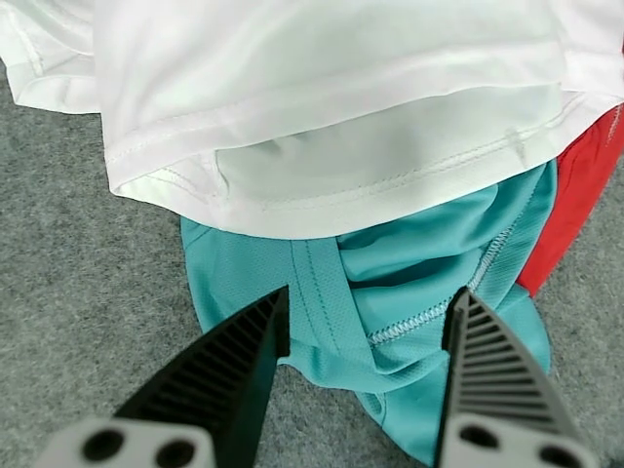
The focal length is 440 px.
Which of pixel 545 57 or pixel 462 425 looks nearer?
pixel 462 425

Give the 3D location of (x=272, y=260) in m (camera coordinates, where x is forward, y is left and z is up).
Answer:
(0.168, 0.012, -0.012)

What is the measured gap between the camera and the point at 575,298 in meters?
0.230

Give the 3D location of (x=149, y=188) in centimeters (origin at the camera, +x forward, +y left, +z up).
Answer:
(18.1, 6.3, 1.7)

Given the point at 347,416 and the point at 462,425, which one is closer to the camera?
the point at 462,425

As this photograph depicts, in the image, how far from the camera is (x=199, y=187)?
0.558 ft

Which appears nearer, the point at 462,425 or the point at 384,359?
the point at 462,425

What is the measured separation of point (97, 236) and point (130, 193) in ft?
0.084

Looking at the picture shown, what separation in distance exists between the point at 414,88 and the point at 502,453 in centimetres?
12.7

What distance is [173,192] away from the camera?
0.586ft

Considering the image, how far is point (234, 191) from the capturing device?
6.49 inches

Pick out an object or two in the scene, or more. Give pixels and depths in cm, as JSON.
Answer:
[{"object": "white shirt", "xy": [322, 88], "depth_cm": 16.0}]

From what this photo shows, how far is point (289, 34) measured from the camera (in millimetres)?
158

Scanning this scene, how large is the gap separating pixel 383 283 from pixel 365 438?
80 millimetres

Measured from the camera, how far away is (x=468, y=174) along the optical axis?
0.171 metres

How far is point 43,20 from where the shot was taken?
18.1 centimetres

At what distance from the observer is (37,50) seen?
184 millimetres
